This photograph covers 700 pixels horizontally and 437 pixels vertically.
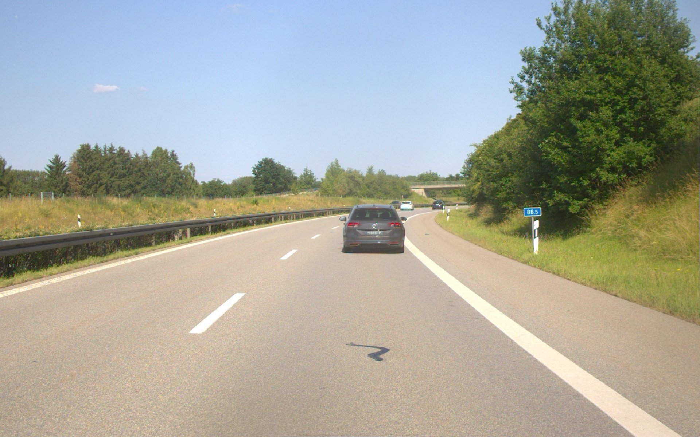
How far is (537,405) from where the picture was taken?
927 centimetres

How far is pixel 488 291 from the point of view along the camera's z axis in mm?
20036

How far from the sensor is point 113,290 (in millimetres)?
20151

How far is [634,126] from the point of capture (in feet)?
150

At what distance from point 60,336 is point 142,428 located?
5612 millimetres

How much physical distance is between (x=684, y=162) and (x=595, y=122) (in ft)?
21.8

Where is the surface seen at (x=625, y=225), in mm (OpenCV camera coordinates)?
(8875, 375, 39912)

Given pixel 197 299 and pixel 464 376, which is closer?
pixel 464 376

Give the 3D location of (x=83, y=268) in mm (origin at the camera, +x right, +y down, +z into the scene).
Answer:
(-5587, 1134, 26389)

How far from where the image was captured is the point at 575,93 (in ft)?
152

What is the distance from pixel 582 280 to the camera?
23582 millimetres

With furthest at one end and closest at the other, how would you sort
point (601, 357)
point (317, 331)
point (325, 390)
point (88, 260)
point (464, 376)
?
point (88, 260) → point (317, 331) → point (601, 357) → point (464, 376) → point (325, 390)

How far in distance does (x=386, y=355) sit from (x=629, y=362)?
2327mm

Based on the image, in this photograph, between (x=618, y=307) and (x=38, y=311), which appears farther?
(x=618, y=307)

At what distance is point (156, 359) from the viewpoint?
1163 cm

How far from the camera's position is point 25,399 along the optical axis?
9295mm

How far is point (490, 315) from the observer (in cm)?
1632

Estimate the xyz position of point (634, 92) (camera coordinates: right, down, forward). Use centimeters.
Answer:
(1035, -436, 4511)

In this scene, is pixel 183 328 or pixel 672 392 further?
pixel 183 328

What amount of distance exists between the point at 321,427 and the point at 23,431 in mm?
1941

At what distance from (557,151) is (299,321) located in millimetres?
34315

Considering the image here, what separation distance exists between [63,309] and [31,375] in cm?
622

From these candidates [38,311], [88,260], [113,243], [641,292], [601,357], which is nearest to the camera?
[601,357]
